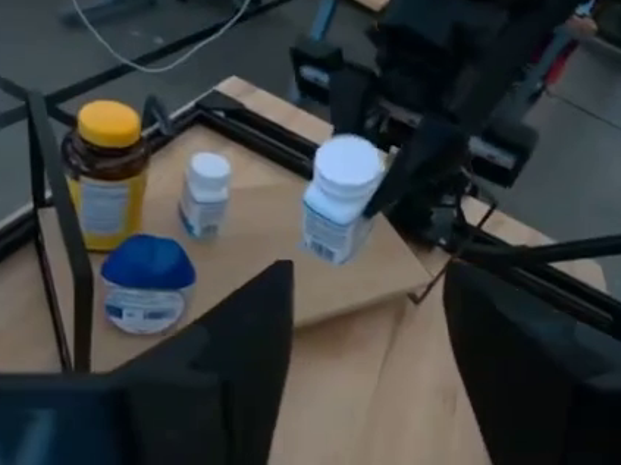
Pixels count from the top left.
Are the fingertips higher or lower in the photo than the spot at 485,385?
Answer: Higher.
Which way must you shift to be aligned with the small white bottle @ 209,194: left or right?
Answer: Left.
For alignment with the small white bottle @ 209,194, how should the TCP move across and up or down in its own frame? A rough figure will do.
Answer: Left: 5 inches; down: 4 inches.
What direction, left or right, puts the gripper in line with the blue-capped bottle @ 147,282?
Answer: Left.
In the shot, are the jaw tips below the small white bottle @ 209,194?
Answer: Yes.
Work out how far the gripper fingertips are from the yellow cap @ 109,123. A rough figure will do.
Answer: Roughly 14 inches.
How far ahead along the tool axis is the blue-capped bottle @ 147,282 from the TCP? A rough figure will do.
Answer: Roughly 9 inches.
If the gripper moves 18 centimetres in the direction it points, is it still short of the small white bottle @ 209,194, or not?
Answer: Yes.
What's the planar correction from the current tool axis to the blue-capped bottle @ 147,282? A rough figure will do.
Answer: Left: 6 inches; down: 5 inches.
